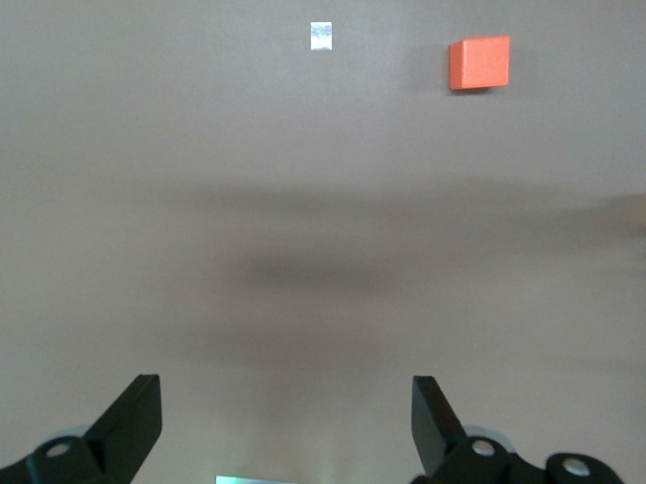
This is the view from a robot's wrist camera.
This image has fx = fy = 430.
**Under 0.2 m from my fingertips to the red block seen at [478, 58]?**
no

